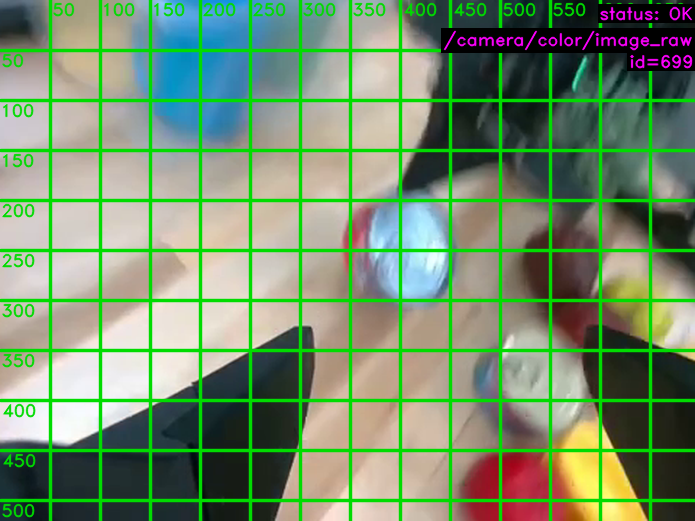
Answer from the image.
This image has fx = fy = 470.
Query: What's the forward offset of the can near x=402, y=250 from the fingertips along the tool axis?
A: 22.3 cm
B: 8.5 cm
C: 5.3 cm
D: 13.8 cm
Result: A: 22.3 cm
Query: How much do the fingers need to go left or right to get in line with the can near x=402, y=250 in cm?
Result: left: 1.8 cm
